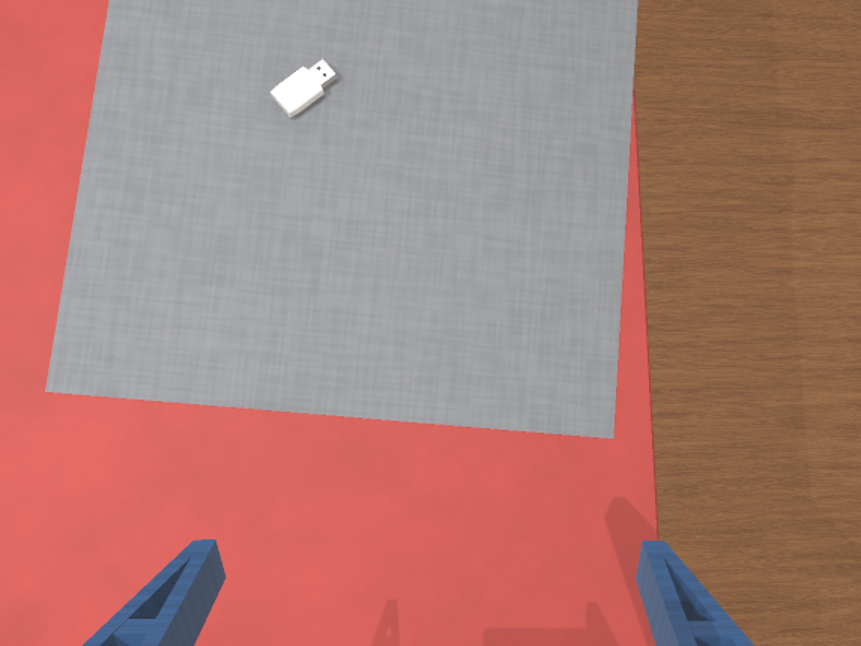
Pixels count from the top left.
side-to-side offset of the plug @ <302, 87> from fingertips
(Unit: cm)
Left 9.1 cm
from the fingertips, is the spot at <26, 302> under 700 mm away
Yes
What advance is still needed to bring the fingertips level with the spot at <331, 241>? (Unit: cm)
Around 24.0 cm
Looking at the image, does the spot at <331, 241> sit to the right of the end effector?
No
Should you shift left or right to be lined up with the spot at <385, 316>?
Left
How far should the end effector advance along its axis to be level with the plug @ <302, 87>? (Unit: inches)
Around 11.0 in
